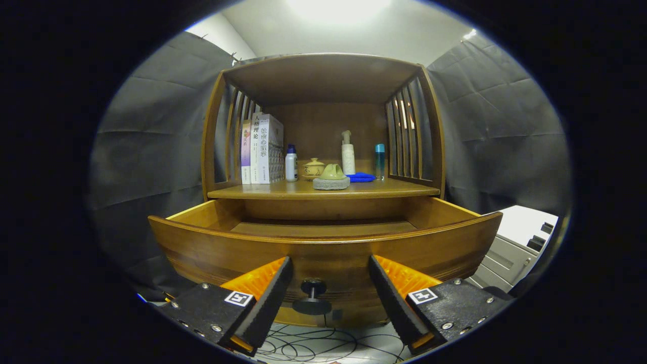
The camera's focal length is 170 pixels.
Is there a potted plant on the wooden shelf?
No, there is no potted plant on the shelf.
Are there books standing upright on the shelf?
Yes, a few thick books stand upright at the left side of the shelf.
Say which is more distant from the camera: the spot at pixel (324, 272) or the spot at pixel (247, 156). Tell me briefly.
That's the spot at pixel (247, 156).
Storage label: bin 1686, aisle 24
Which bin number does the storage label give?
The label gives bin 1686.
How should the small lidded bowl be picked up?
Grip it gently around the body and keep it level so the lid doesn't slide off.
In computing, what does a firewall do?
A firewall monitors network traffic and blocks connections that break its security rules.
